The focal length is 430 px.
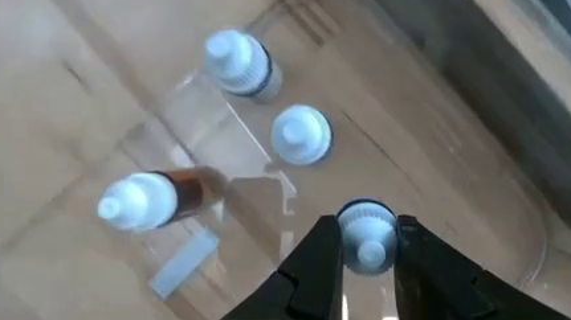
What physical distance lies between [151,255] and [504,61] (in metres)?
0.146

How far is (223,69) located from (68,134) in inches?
3.56

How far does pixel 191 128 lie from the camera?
169 mm

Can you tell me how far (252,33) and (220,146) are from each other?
0.044 metres

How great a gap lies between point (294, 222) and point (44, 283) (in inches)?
4.08

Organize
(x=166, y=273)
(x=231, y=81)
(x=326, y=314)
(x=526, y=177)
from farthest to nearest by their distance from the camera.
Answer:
1. (x=166, y=273)
2. (x=526, y=177)
3. (x=231, y=81)
4. (x=326, y=314)

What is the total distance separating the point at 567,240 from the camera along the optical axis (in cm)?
14.9

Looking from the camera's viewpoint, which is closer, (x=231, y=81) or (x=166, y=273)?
(x=231, y=81)

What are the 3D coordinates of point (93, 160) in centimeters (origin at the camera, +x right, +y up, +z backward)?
(-7.4, 0.0, -17.5)

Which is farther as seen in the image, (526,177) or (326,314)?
(526,177)

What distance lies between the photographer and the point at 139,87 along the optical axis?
0.171 metres

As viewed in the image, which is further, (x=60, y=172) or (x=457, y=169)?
(x=60, y=172)

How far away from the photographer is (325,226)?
9.8 centimetres

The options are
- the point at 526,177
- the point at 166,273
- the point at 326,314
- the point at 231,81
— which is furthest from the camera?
the point at 166,273

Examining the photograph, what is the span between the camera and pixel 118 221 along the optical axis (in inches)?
4.84

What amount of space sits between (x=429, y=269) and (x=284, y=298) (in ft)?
0.088

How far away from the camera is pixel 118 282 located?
0.176 metres

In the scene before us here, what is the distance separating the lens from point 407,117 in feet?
0.512

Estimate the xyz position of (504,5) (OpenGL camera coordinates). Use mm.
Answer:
(73, 52, -136)

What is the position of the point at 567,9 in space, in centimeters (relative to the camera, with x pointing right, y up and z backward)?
(10.2, 5.5, -14.5)

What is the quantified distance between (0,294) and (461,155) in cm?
19.0

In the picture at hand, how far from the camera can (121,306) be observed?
0.176 metres

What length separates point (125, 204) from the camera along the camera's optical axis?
0.123 m
